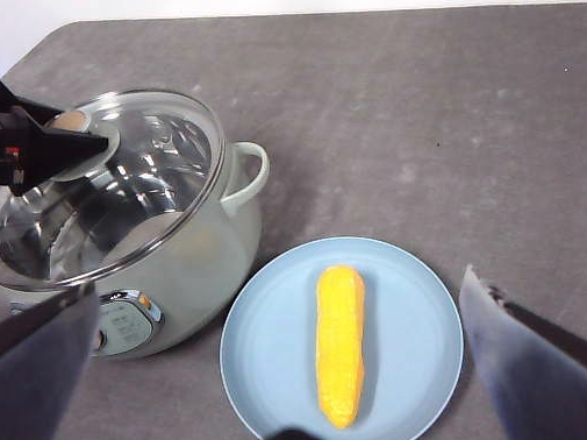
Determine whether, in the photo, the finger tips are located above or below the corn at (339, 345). above
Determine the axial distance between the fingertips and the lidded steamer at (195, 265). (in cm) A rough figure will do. 26 cm
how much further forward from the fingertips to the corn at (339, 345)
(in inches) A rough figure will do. 9 in
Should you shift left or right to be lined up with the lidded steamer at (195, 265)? left
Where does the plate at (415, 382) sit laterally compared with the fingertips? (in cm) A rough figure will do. right: 10 cm
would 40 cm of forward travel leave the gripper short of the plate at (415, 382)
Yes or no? no
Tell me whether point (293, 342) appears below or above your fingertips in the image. below
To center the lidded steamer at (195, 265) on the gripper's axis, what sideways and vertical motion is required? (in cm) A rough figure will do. left: 7 cm / down: 14 cm
